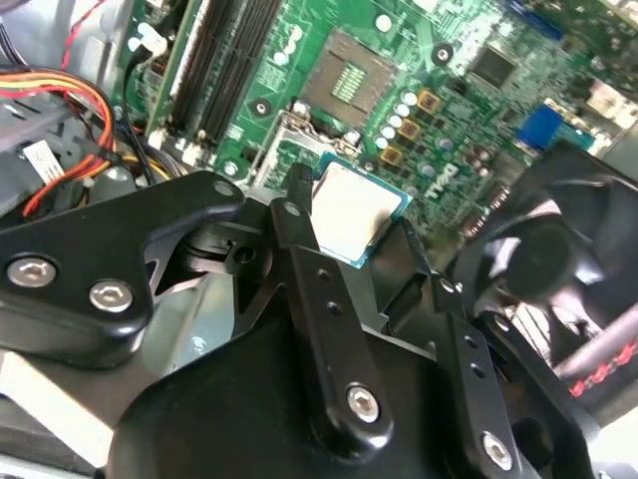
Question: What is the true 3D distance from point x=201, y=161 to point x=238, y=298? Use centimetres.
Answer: 15.3

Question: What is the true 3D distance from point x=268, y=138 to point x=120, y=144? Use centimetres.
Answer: 8.9

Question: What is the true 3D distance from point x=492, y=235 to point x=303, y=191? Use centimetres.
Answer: 12.8

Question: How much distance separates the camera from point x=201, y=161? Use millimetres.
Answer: 240

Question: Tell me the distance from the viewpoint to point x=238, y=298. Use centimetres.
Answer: 10.9

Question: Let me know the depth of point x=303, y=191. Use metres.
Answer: 0.130

